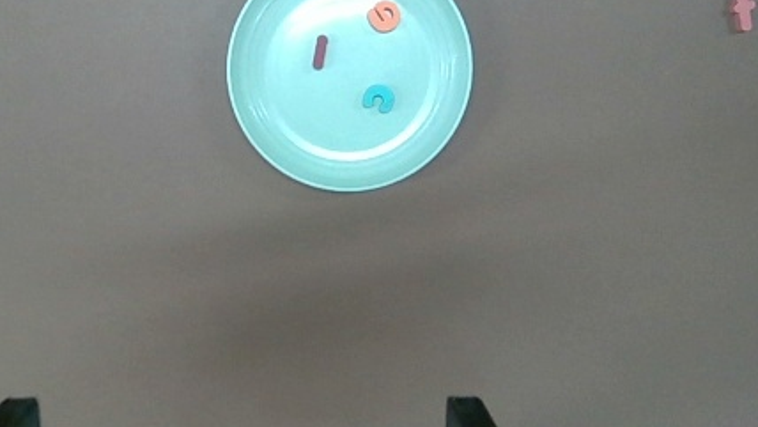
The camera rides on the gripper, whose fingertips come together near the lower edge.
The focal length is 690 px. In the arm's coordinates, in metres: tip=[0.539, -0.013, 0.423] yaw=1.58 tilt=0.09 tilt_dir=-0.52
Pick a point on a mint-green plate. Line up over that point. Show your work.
Mint-green plate: pixel (309, 117)
Spot straight below the gripper: (299, 145)
Error right in the picture ≈ 0.008 m
Error up in the picture ≈ 0.023 m
Picture right, in the arm's axes = (cos(yaw), sin(yaw)) = (cos(1.58), sin(1.58)) = (-0.009, 1.000)
Picture up, in the arm's axes = (-sin(yaw), cos(yaw)) = (-1.000, -0.009)
Move = error right · picture right + error up · picture up = 0.008 · (-0.009, 1.000) + 0.023 · (-1.000, -0.009) = (-0.023, 0.008) m
New position = tip + move = (0.539, -0.013) + (-0.023, 0.008) = (0.516, -0.005) m
Distance to move = √((-0.023)² + 0.008²) = 0.024 m
Lined up to begin with (within 0.02 m)? 0.024 ≥ 0.02, so no
